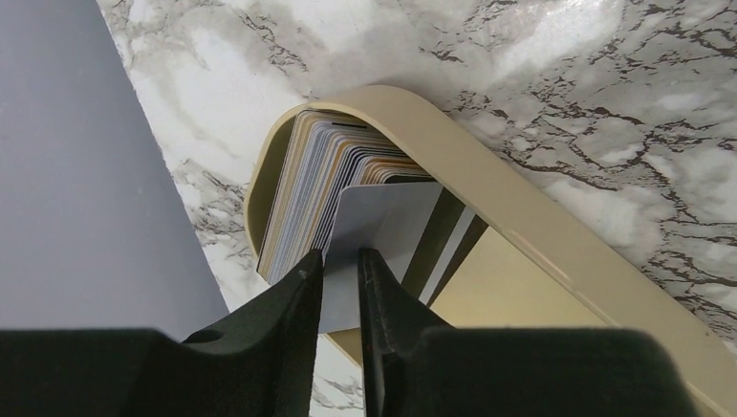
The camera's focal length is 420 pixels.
Prompt: Judge whether the spot at (13, 314) lies more than 10 cm away from the camera. Answer in JSON.
Response: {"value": true}

Prompt: State how much farther from the camera the spot at (340, 0) is than the spot at (553, 81). Give it in cm. Answer in JSON.
Response: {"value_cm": 2.6}

Prompt: depth from camera for the spot at (0, 138)
Give it in cm. Answer in JSON.
Response: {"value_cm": 23.5}

Prompt: Distance of the spot at (38, 3) from the lens? Give it in cm. Answer in JSON.
Response: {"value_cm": 24.9}

Prompt: Which one is closer to the lens, the spot at (349, 108) or the spot at (115, 154), in this image? Answer in JSON.
Response: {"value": "spot at (349, 108)"}

